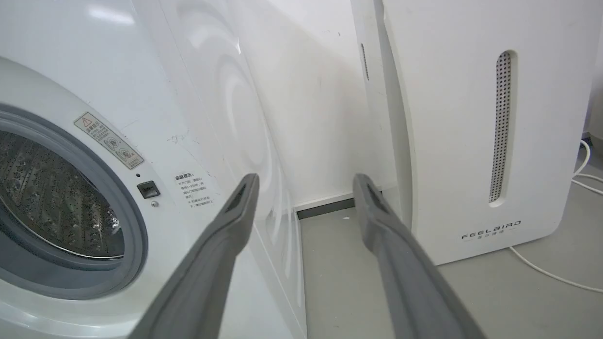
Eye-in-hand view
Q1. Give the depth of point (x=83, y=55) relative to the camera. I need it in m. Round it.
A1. I'd say 0.22 m.

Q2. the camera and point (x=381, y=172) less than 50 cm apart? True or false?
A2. false

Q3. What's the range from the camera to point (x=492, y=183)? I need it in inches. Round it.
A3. The depth is 19 in.

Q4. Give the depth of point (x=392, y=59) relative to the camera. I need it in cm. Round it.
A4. 41 cm, roughly.

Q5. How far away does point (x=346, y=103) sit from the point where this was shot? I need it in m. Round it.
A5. The depth is 0.77 m.

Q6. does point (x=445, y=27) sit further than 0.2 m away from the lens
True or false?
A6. true

